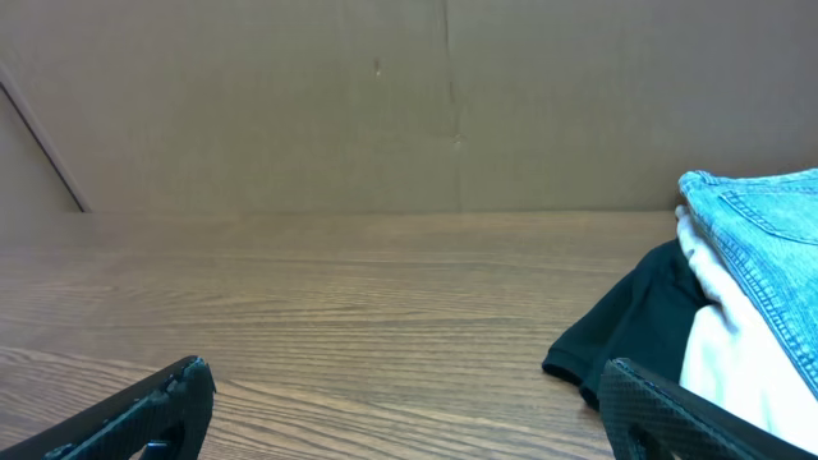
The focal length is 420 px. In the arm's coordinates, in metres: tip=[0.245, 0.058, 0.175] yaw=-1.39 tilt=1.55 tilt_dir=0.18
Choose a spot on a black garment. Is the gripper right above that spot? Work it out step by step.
Black garment: at (637, 325)
Where the gripper would land: below the picture
Error right in the picture ≈ 0.170 m
Error up in the picture ≈ 0.203 m
Picture right, in the arm's axes = (cos(yaw), sin(yaw)) = (cos(-1.39), sin(-1.39)) = (0.180, -0.984)
Picture up, in the arm's axes = (-sin(yaw), cos(yaw)) = (0.984, 0.180)
Move = error right × picture right + error up × picture up = 0.170 × (0.180, -0.984) + 0.203 × (0.984, 0.180) = (0.230, -0.131) m
Target = tip + move = (0.245, 0.058) + (0.230, -0.131) = (0.475, -0.073) m
Length of the move = √(0.230² + (-0.131)²) = 0.265 m
Lined up (within 0.02 m)? 0.265 ≥ 0.02, so no
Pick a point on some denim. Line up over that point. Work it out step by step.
Denim: at (754, 212)
Where the gripper would land: below the picture
Error right in the picture ≈ 0.307 m
Error up in the picture ≈ 0.278 m
Picture right, in the arm's axes = (cos(yaw), sin(yaw)) = (cos(-1.39), sin(-1.39)) = (0.180, -0.984)
Picture up, in the arm's axes = (-sin(yaw), cos(yaw)) = (0.984, 0.180)
Move = error right × picture right + error up × picture up = 0.307 × (0.180, -0.984) + 0.278 × (0.984, 0.180) = (0.329, -0.252) m
Target = tip + move = (0.245, 0.058) + (0.329, -0.252) = (0.574, -0.194) m
Length of the move = √(0.329² + (-0.252)²) = 0.414 m
Lined up before moving (within 0.02 m)? 0.414 ≥ 0.02, so no
